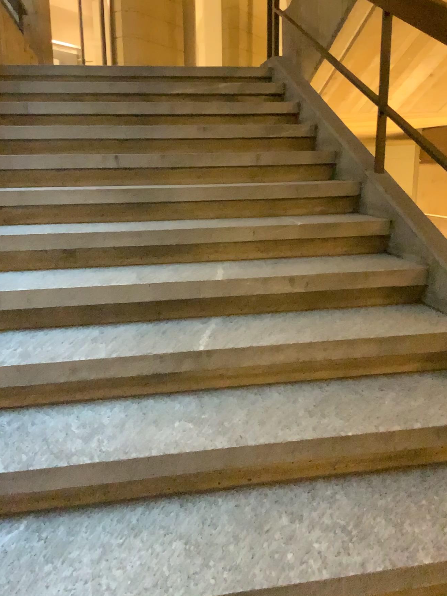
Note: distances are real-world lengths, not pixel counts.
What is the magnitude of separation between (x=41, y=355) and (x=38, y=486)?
1.39 ft

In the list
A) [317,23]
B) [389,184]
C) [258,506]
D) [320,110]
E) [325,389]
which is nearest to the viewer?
[258,506]

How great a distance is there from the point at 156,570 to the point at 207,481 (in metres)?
0.32

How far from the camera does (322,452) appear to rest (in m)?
1.51

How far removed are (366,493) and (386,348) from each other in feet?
1.74

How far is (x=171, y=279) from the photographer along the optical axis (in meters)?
2.02

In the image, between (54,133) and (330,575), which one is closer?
(330,575)

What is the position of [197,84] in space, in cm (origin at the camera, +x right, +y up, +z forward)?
(-19, 154, 388)

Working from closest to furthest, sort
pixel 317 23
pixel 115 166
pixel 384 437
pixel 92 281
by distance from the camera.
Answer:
pixel 384 437, pixel 92 281, pixel 115 166, pixel 317 23

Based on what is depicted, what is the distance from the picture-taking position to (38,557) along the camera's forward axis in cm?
124

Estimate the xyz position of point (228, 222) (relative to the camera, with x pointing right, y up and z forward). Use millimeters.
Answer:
(21, 344, 2476)

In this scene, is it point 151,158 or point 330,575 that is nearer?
point 330,575

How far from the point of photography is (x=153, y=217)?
2484 millimetres

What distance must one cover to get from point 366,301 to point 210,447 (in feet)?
3.27

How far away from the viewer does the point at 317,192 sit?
2637mm

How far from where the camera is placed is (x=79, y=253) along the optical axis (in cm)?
221

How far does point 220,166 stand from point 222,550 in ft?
6.85

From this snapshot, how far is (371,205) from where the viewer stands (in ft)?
8.40

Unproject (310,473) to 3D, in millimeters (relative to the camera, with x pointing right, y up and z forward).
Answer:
(241, -489, 1528)

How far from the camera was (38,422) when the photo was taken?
1.55 metres

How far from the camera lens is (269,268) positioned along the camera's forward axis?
2.16 meters

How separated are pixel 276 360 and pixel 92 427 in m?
0.61

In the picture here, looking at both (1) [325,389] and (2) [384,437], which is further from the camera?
(1) [325,389]
